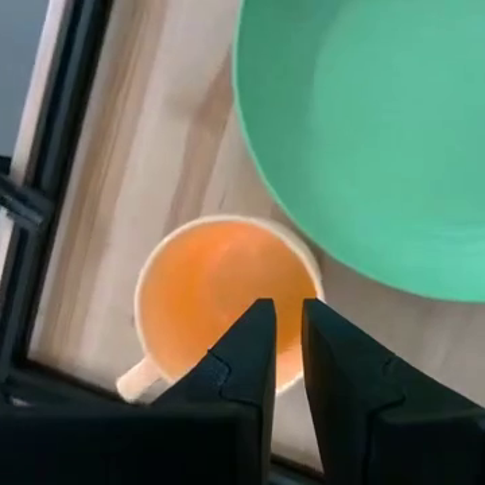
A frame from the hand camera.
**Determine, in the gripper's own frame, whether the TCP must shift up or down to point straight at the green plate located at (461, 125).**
up

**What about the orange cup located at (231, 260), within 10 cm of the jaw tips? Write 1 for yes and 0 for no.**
0

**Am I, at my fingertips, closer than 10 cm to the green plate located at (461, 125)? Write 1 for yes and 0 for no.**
0

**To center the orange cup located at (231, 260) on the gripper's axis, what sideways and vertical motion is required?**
2.5 cm left, 4.7 cm down

